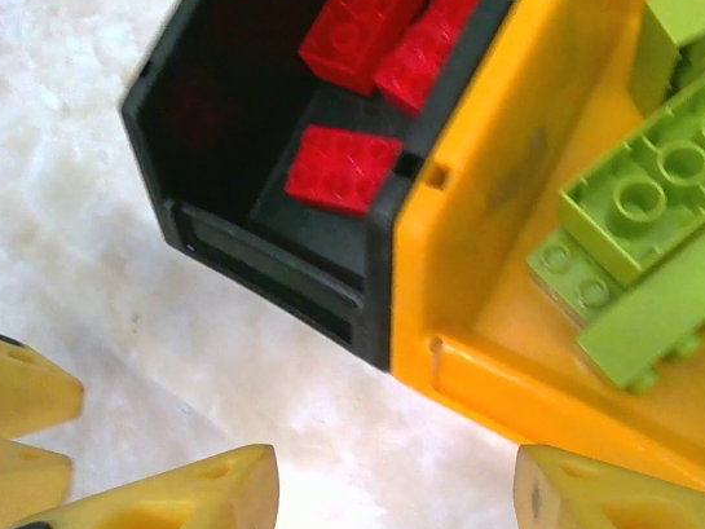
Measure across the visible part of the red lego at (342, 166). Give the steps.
Actual span ≈ 3.3 cm
Edge pixels: (332, 208), (352, 132)
Apparent span = √((352 − 332)² + (208 − 132)²) = 79 px
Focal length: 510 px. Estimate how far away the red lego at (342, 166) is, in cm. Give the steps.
Distance = focal length × actual span ÷ apparent span = 510 × 3.3 ÷ 79 = 21.3 cm
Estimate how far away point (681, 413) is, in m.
0.165
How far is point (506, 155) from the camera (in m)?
0.145
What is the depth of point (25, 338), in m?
0.283
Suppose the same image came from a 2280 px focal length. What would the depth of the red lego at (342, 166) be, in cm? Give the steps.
Distance = focal length × actual span ÷ apparent span = 2280 × 3.3 ÷ 79 = 95.2 cm
